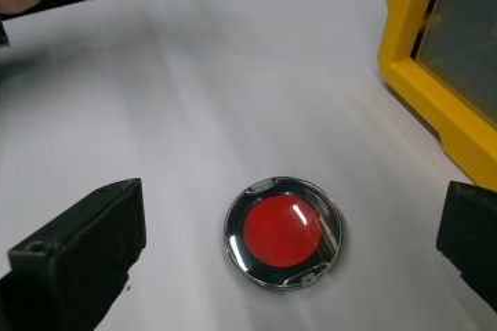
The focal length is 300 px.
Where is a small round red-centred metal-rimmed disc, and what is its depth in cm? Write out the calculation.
Position in the image: (282, 231)
Edges: (243, 231), (319, 231)
Span in the image = 319 - 243 = 76 px
True span ≈ 3.9 cm
Distance from the camera = focal length · true span / span in the image = 300 · 3.9 / 76 = 15.4 cm
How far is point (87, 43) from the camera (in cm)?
29.5
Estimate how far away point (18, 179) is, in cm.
20.2
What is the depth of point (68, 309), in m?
0.06
